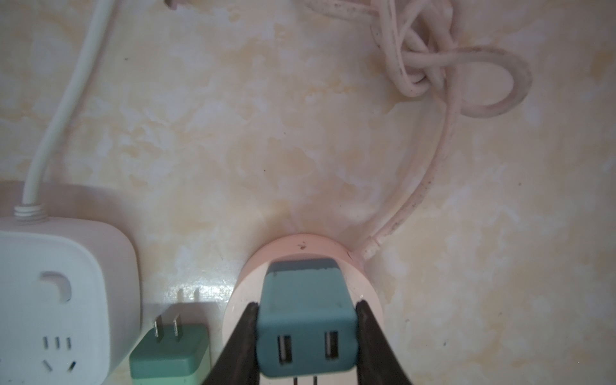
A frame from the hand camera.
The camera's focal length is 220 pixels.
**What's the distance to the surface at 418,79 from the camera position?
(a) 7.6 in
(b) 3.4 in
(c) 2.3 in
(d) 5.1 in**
(d)

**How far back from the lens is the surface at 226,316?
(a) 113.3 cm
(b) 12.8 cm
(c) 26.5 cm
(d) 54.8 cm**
(b)

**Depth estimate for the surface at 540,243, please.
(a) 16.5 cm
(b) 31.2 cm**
(a)

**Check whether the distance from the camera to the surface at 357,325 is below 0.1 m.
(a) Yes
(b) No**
(a)

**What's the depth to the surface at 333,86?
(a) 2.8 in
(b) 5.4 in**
(b)

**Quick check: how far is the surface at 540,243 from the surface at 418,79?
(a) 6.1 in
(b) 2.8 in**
(a)

